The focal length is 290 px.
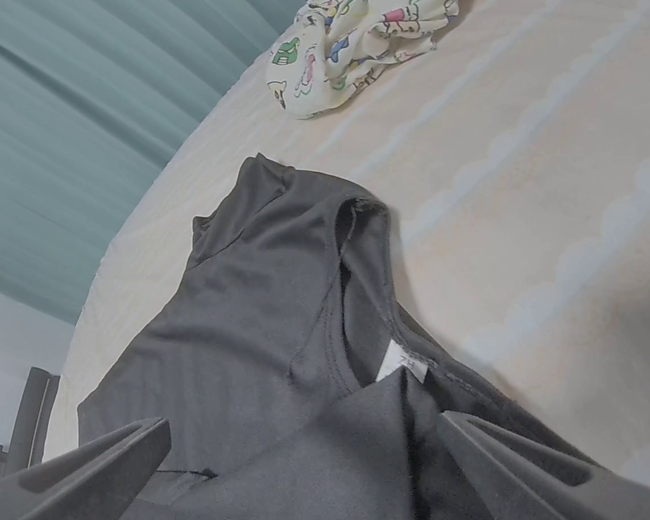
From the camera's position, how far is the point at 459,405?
101mm

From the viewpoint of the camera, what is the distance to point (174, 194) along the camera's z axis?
664mm

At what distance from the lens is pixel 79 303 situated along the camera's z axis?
6.093 ft

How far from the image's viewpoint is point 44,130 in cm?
105.5

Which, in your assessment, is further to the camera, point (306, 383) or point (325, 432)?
point (306, 383)

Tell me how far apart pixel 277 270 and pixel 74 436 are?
60.5 cm

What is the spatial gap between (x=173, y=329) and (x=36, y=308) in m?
2.615

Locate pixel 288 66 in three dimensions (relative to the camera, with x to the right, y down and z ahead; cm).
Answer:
(-3.9, -22.7, 30.9)

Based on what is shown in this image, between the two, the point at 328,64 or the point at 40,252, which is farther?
the point at 40,252

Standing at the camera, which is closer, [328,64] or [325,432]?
[325,432]

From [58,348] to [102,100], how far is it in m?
1.934

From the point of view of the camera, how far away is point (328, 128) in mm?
291

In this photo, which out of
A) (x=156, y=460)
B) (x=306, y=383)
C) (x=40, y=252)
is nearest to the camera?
(x=156, y=460)

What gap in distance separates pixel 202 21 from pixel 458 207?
4.973 feet

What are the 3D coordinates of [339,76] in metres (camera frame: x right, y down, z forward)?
(0.018, -0.183, 0.270)

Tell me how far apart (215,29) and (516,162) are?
1.511 meters

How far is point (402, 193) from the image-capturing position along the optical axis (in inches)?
7.34

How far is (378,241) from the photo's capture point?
16.7 centimetres

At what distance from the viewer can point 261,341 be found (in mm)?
192

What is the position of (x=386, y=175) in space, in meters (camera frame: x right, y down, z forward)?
(0.043, -0.059, 0.203)

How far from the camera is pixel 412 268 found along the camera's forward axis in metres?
0.156

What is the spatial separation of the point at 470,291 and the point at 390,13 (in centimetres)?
25.7

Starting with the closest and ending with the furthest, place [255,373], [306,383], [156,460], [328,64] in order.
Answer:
[156,460]
[306,383]
[255,373]
[328,64]
